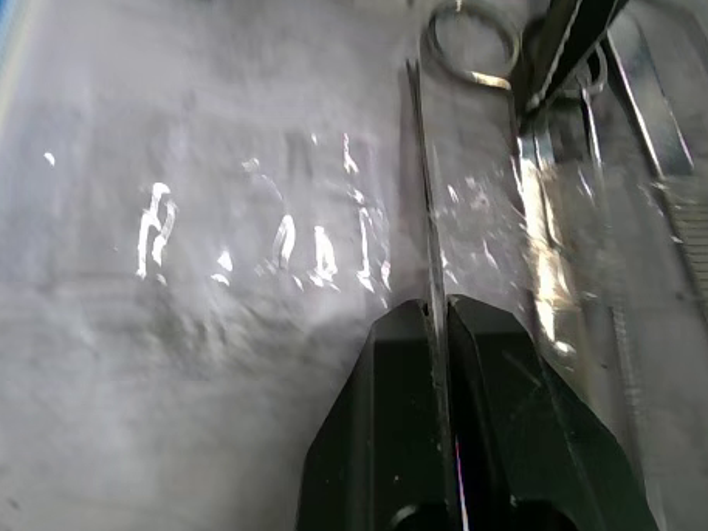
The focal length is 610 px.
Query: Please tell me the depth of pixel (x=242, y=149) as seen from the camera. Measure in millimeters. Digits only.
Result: 115
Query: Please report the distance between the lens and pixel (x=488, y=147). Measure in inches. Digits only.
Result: 4.9
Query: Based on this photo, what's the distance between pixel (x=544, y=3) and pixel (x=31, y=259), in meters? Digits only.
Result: 0.124
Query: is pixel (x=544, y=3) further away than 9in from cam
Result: No
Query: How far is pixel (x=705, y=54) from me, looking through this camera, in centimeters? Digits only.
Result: 14.9
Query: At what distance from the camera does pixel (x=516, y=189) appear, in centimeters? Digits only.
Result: 12.0
